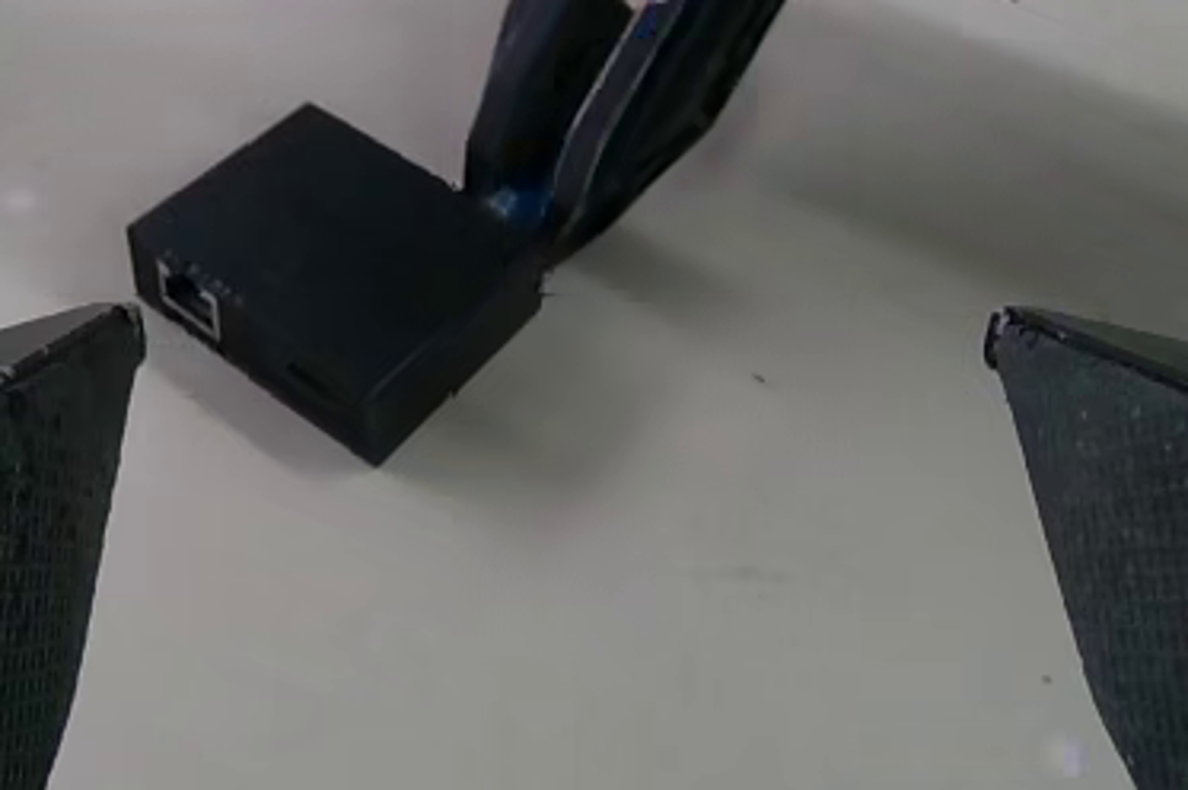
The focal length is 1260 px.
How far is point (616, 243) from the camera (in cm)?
22.9
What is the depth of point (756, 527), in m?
0.190
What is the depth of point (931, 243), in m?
0.232
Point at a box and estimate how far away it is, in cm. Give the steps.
Position in the image: (342, 278)
Endpoints: (206, 175), (477, 371)
Apparent size = √((477 - 206)² + (371 - 175)²) = 334 px
Physical size ≈ 5.7 cm
Depth = focal length × physical size / apparent size = 1260 × 5.7 / 334 = 21.5 cm
